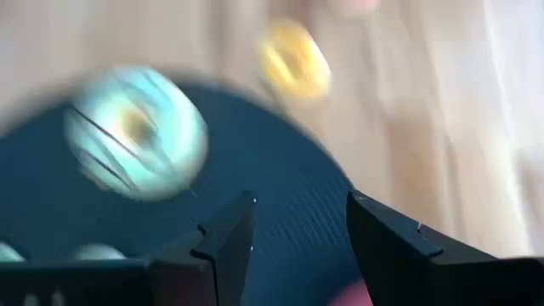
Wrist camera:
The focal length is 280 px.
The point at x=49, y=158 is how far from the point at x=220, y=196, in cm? I'd say 14.1 centimetres.
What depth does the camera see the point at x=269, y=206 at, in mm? I'd say 199 millimetres.
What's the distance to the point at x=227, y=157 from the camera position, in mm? Somewhere near 207 millimetres.
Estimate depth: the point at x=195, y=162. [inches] It's 7.9 inches away.
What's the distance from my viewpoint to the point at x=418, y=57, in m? That's 0.214 metres.
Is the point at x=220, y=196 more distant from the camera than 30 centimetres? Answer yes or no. no
